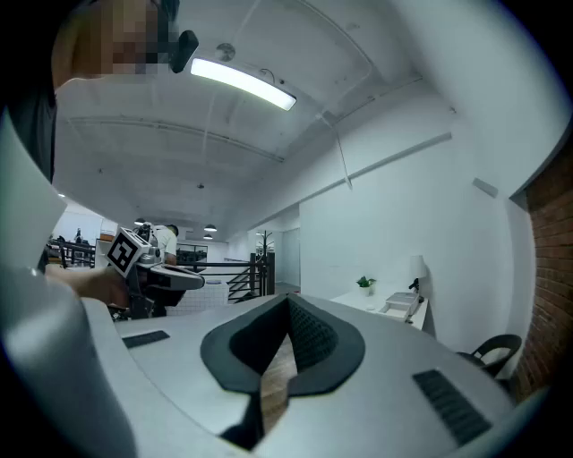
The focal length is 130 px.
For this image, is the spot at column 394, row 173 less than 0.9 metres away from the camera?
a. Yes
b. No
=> b
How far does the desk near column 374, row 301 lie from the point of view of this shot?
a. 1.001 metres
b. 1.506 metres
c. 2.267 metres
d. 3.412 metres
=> a
